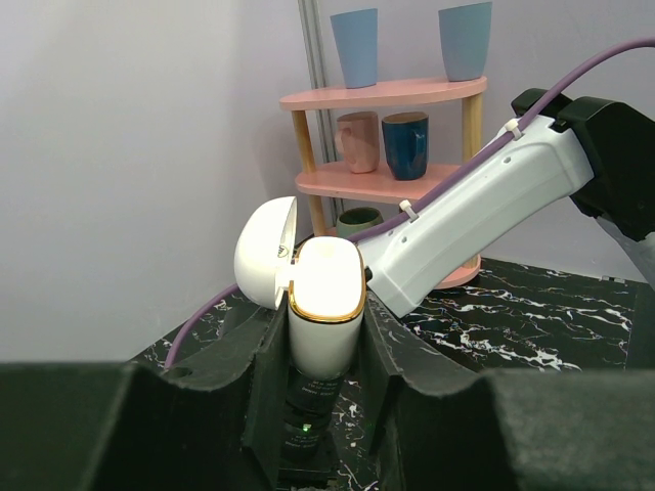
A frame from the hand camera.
- Which one is closer to the lens, the surface at (407,211) or the surface at (128,470), in this image?
- The surface at (128,470)
- Need depth of the surface at (333,321) from the camera. Give it in inches.
- 4.3 in
- What is the direct line distance between the surface at (113,409) and the surface at (407,211)? Give it in inches.
- 11.8 in
- What is the depth value of the surface at (191,166)? Give it in inches.
- 29.5 in
